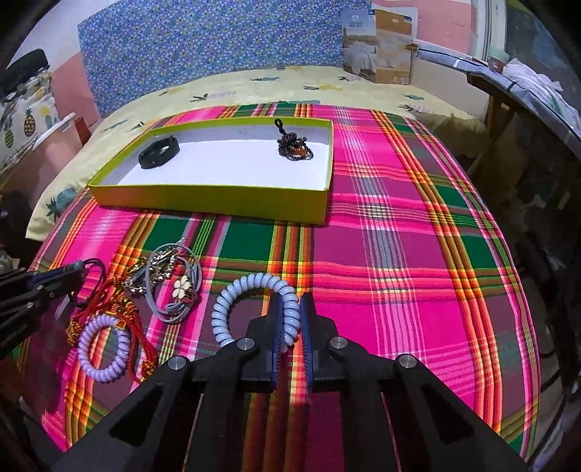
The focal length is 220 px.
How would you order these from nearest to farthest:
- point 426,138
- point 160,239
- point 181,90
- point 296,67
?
point 160,239 < point 426,138 < point 181,90 < point 296,67

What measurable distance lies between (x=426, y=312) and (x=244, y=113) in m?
0.406

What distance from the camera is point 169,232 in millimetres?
173

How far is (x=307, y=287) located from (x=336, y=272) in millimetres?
23

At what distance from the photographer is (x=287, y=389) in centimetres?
10.0

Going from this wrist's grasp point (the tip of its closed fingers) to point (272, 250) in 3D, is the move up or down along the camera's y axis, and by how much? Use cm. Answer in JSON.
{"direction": "up", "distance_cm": 3.2}

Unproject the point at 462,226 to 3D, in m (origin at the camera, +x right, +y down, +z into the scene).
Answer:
(0.172, -0.017, 0.172)

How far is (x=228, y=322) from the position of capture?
0.416 feet

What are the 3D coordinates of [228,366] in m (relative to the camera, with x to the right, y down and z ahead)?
(-0.020, 0.042, 0.066)

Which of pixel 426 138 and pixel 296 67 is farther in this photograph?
pixel 296 67

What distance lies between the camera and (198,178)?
0.220 meters

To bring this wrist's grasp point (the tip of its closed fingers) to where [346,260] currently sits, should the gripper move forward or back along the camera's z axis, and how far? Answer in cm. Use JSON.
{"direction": "forward", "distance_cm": 2.4}

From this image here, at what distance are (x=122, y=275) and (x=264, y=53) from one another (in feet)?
4.974

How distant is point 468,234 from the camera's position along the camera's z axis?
0.544ft

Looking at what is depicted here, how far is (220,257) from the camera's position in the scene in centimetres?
15.7

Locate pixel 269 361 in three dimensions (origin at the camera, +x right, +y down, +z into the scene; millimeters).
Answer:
(-7, 42, 72)

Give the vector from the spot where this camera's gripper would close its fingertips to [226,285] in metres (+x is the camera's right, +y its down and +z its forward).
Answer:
(-0.043, -0.009, 0.014)

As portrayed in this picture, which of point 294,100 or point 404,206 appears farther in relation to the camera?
point 294,100

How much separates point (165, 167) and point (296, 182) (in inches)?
6.79

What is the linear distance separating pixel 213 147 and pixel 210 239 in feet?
0.534

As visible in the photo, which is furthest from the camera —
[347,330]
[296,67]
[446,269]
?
[296,67]

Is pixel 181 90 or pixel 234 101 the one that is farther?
pixel 181 90

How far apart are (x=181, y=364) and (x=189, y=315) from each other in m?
0.070

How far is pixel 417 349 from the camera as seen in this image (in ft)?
0.359

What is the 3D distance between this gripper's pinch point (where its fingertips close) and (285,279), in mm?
21

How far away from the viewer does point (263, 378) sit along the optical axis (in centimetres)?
6.5

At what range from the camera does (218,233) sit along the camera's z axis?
172 mm
